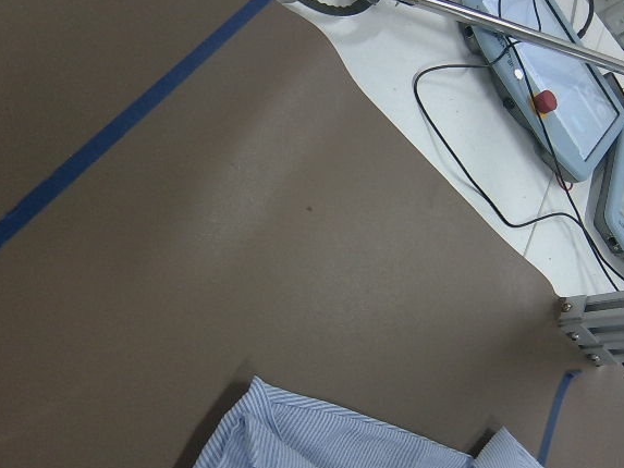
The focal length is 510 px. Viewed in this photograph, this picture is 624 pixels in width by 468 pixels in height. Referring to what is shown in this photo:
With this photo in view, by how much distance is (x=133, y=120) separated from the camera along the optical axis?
301 millimetres

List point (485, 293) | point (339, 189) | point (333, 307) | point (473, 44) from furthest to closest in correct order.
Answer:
point (473, 44) > point (485, 293) > point (339, 189) > point (333, 307)

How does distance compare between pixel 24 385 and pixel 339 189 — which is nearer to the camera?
pixel 24 385

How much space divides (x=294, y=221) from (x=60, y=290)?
0.15 meters

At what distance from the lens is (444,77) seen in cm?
63.0

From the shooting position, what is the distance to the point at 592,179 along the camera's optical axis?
75.2 cm

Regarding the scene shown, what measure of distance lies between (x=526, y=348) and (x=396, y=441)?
0.16 m

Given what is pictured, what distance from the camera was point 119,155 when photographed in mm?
292

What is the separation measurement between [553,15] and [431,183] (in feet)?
1.70

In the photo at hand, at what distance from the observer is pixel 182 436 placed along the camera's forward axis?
271mm

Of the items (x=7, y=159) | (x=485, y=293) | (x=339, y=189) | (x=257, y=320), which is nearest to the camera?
(x=7, y=159)

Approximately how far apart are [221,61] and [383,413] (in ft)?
0.85

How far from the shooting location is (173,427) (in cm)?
27.0

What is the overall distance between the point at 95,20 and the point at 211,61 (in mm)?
72

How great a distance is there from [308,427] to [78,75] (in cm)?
24.5

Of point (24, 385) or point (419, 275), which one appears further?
point (419, 275)

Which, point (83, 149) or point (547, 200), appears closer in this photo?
point (83, 149)

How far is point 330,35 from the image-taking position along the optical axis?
547 millimetres

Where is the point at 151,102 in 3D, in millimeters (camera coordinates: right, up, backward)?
(-97, 79, -310)

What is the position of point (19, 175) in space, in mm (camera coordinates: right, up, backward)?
(-150, 30, -263)

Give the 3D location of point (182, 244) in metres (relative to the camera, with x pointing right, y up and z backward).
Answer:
(-0.075, -0.006, -0.298)

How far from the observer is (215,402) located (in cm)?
28.4

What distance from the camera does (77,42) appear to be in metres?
0.30
